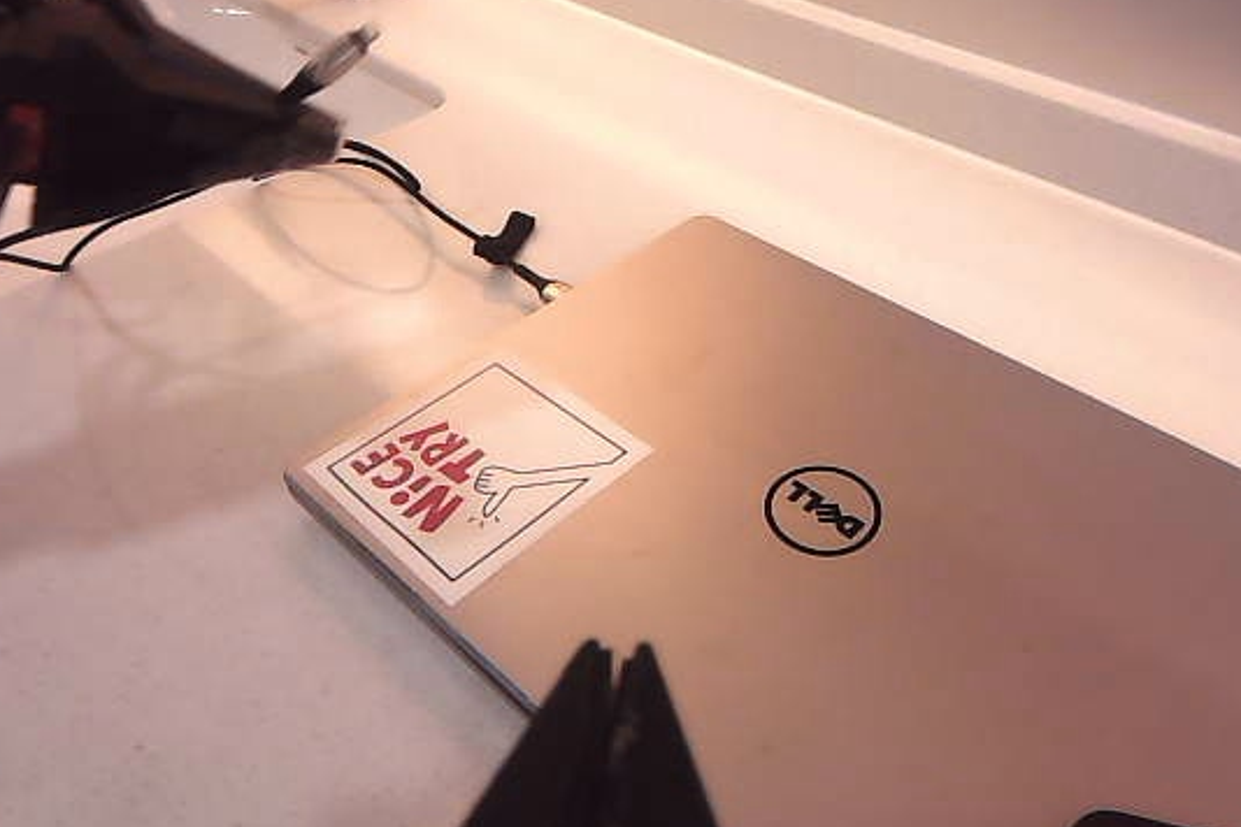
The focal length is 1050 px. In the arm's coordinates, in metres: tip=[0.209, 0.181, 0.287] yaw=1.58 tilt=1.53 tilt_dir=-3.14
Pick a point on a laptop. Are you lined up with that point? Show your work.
Laptop: pixel (942, 537)
Going straight down, the gripper lands: below the picture
Error right in the picture ≈ 0.085 m
Error up in the picture ≈ 0.188 m
Picture right, in the arm's axes = (cos(yaw), sin(yaw)) = (cos(1.58), sin(1.58)) = (-0.009, 1.000)
Picture up, in the arm's axes = (-sin(yaw), cos(yaw)) = (-1.000, -0.009)
Move = error right · picture right + error up · picture up = 0.085 · (-0.009, 1.000) + 0.188 · (-1.000, -0.009) = (-0.189, 0.083) m
Goal = tip + move = (0.209, 0.181) + (-0.189, 0.083) = (0.020, 0.264) m
Distance to move = √((-0.189)² + 0.083²) = 0.206 m
Lined up (within 0.02 m)? 0.206 ≥ 0.02, so no
